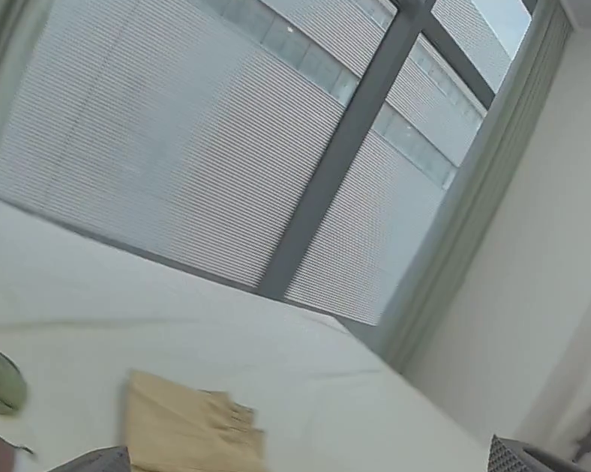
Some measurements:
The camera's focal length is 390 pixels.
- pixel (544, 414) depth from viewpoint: 1.83 meters
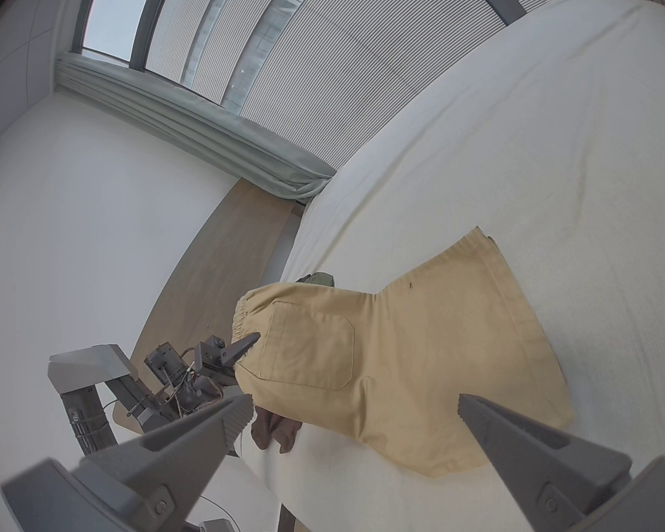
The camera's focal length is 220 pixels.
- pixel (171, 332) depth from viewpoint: 0.80 meters
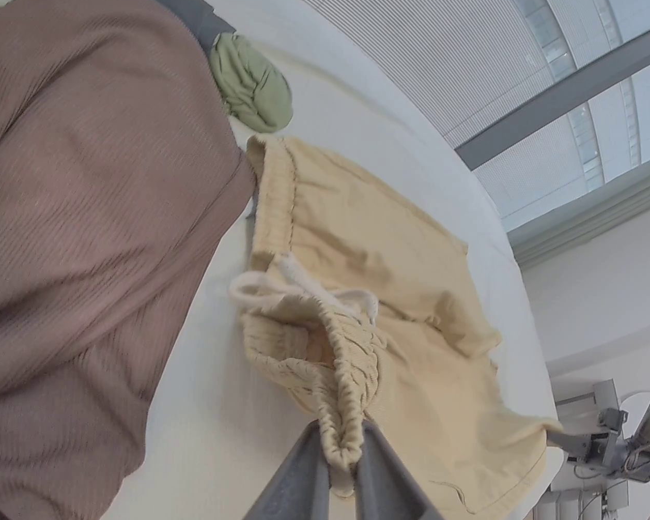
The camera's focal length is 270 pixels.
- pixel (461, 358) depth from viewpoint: 0.33 meters
